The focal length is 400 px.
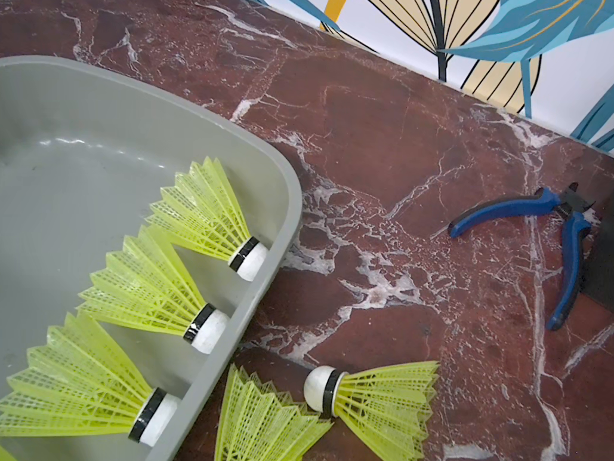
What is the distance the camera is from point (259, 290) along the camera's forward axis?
0.748ft

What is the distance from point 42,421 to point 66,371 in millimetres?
23

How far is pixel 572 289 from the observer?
0.927 ft

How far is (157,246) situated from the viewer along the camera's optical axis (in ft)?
0.869

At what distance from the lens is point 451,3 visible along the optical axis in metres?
0.432

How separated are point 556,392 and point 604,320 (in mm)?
81

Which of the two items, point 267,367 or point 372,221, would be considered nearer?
point 267,367

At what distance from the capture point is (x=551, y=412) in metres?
0.247

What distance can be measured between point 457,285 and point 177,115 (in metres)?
0.239

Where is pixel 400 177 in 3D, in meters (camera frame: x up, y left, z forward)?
(0.045, -0.088, 0.368)

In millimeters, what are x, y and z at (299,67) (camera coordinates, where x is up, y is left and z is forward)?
(163, 4, 455)

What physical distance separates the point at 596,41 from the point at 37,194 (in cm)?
51.4

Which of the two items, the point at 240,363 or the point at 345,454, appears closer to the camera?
the point at 345,454

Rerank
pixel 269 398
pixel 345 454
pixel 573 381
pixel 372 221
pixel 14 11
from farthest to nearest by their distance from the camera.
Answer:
pixel 14 11 > pixel 372 221 > pixel 573 381 > pixel 345 454 > pixel 269 398

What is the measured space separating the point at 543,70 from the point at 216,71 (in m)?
0.349

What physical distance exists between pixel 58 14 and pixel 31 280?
30.8 centimetres

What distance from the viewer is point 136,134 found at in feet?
1.106

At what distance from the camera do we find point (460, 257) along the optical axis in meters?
0.319

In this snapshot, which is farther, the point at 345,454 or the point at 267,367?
the point at 267,367

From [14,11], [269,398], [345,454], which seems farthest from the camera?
[14,11]

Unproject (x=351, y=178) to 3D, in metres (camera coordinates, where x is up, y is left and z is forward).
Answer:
(0.043, -0.042, 0.365)

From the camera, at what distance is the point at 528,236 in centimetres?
33.2

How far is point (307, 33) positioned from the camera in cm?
49.0
